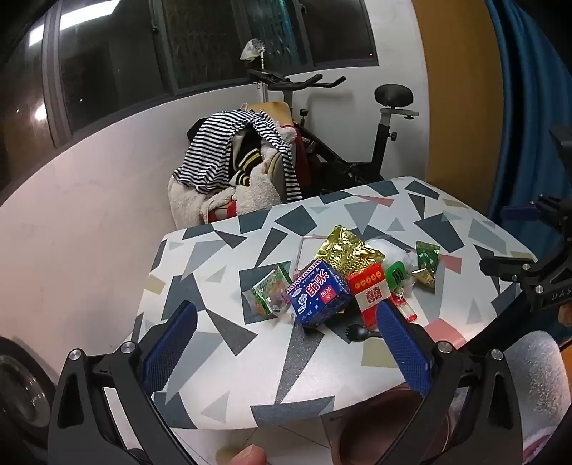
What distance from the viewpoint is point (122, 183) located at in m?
0.818

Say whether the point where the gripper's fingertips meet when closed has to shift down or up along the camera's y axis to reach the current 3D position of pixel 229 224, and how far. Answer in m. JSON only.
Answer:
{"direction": "up", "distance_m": 0.077}

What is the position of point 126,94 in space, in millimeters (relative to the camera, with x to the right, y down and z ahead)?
(-899, -812, 800)

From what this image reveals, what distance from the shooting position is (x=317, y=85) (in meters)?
1.132

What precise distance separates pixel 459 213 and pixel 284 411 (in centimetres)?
65.2

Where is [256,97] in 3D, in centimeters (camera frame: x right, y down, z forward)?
(-21.1, -105.0, 139.2)

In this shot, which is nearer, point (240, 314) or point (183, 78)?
point (240, 314)

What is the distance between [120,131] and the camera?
735 mm

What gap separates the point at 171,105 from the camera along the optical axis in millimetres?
917

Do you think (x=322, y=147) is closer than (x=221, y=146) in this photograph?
No

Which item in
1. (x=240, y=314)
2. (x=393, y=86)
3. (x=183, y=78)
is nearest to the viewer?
(x=240, y=314)

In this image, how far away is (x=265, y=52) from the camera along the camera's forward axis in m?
1.273

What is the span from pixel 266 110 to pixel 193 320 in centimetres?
113.3

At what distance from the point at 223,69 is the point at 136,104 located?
0.829 m

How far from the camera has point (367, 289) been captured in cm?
30.6

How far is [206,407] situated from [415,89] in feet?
5.065

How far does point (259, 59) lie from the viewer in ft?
4.175

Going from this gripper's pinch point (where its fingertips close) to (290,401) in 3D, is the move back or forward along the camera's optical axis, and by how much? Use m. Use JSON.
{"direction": "forward", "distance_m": 0.116}

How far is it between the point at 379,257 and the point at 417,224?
0.844ft

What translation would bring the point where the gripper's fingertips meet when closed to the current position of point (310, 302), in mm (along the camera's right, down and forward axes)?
(39, 62, 192)

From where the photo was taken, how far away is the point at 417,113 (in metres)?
0.789

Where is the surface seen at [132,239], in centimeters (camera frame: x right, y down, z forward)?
(-76.9, 0.9, 91.9)

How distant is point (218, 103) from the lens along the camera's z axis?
1.158m

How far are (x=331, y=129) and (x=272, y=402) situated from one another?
1.501 meters

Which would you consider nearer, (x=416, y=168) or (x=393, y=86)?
(x=393, y=86)

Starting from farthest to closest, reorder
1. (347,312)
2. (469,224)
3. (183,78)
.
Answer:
(183,78) > (469,224) > (347,312)

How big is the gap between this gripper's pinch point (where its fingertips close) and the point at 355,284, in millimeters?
208
